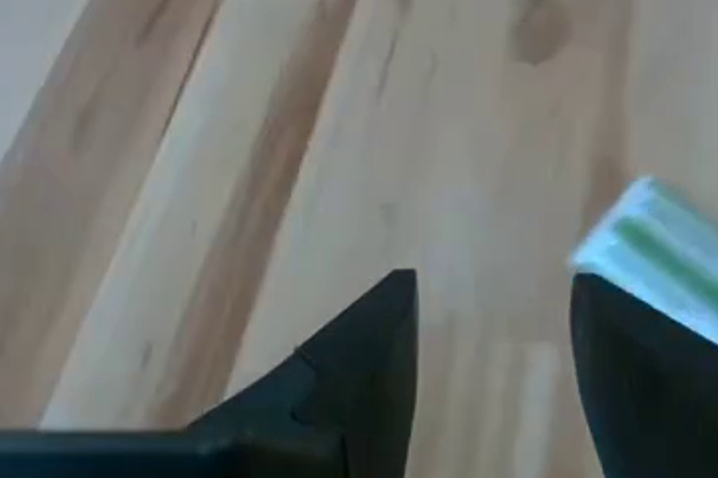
Q: does the gripper need to shift left to line up with the narrow green-and-white paper strip packet at (657, 249)
Answer yes or no.
A: no
Q: What advance is still needed to bring the fingertips level with the narrow green-and-white paper strip packet at (657, 249)?
A: 8.3 centimetres
